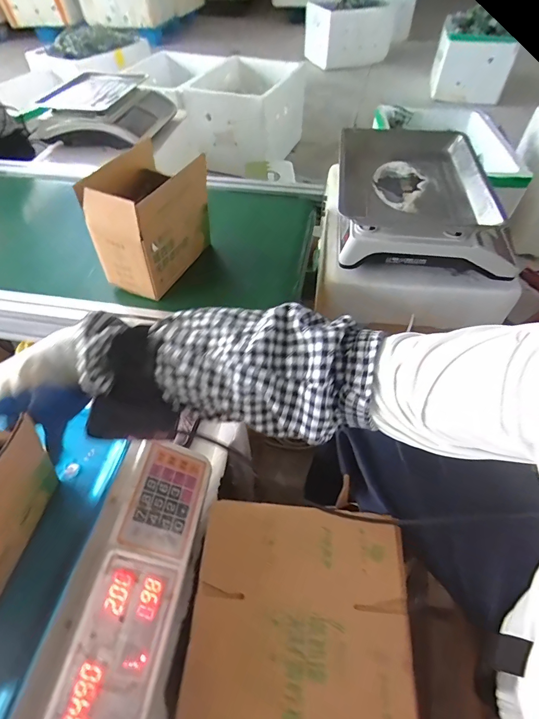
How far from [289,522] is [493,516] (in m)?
0.23

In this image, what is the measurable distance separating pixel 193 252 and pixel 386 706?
663 mm

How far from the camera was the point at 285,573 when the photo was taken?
1.354ft

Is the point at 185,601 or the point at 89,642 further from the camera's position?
the point at 185,601

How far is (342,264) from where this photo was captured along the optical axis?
73.2 centimetres

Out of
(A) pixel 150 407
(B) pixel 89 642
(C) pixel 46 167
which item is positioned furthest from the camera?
(C) pixel 46 167

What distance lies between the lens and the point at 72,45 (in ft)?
6.96

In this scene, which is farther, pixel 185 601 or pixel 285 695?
pixel 185 601

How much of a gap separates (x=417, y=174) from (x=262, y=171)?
0.81 m

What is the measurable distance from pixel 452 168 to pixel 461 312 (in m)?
0.37

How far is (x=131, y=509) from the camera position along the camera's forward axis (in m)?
0.42

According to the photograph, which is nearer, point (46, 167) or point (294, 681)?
point (294, 681)

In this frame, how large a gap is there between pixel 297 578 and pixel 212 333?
295 mm

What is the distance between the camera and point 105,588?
36.9cm

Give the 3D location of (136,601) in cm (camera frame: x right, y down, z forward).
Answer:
(-13.7, 25.0, 38.3)

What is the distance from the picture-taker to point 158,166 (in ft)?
4.78

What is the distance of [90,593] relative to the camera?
361mm

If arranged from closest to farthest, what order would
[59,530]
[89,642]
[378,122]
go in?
[89,642], [59,530], [378,122]

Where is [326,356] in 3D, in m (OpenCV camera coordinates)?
(0.041, -0.002, 0.266)

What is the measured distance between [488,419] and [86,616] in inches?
15.45

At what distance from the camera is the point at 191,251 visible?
2.189 ft

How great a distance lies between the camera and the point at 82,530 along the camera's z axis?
1.282 ft

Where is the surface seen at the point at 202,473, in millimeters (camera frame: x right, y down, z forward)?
(-88, 149, 485)
